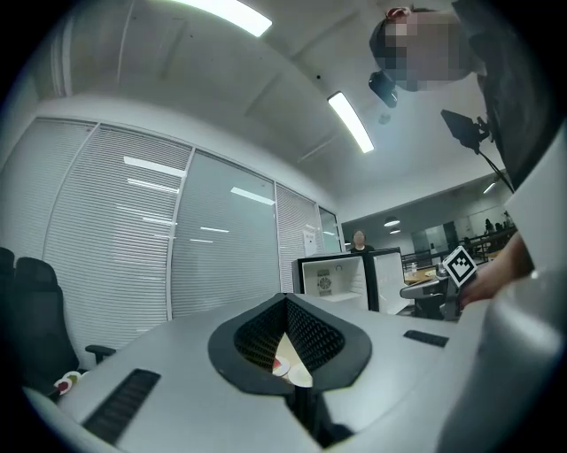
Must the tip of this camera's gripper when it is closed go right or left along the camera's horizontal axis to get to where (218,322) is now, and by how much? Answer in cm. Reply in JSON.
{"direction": "left", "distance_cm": 4.5}

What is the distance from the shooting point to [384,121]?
1.275 meters

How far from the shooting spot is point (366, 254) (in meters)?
0.714

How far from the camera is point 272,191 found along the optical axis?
1813mm

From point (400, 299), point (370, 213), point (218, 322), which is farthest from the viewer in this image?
point (370, 213)

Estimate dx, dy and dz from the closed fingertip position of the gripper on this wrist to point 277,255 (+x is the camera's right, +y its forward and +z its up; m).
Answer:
(-0.071, 1.455, -0.263)

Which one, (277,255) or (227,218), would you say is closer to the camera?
(227,218)

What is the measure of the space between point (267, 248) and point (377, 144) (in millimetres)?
3146

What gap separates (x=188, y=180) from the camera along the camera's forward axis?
105.3 centimetres

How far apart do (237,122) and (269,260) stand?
210.4cm

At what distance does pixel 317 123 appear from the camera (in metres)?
2.064

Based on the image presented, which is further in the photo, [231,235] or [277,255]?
[277,255]

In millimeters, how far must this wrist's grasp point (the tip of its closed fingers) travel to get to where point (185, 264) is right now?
1107

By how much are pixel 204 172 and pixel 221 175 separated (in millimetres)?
184

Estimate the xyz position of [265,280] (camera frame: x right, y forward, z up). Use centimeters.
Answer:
(-18.7, 135.5, -55.4)

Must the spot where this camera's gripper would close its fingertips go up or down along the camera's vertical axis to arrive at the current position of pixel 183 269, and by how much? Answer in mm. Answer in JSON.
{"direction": "down", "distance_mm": 259}

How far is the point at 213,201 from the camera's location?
118.9 cm

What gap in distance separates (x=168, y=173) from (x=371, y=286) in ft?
5.734

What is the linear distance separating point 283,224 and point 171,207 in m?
1.266

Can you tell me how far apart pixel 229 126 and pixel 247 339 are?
2.283m

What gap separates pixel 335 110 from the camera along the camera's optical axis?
50.03 inches

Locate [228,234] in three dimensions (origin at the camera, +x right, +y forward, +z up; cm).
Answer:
(-51.9, 121.4, -6.0)

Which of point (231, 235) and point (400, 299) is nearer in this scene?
point (400, 299)

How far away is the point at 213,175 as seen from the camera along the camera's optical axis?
1.250 metres

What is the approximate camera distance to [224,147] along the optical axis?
56.33 inches

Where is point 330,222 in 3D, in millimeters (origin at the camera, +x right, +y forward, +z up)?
(1096, 2974, 140)

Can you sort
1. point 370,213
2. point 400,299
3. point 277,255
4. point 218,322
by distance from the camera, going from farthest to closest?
point 370,213, point 277,255, point 400,299, point 218,322
